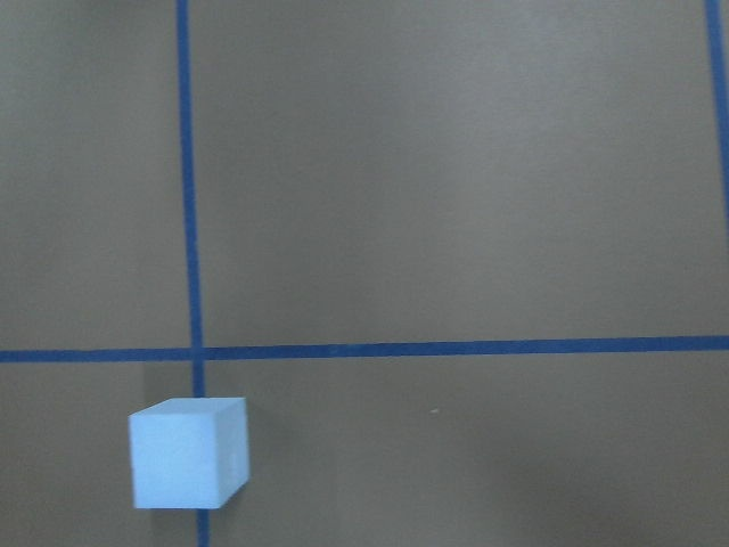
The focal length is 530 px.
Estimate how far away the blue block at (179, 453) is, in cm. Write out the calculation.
Actual size ≈ 7.9 cm
Opposite edges: (131, 453), (247, 453)
Apparent size = 247 - 131 = 116 px
Distance from the camera = focal length * actual size / apparent size = 530 * 7.9 / 116 = 36.1 cm
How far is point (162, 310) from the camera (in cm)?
41.4
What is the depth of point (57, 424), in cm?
42.0
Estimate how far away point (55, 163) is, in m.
0.433
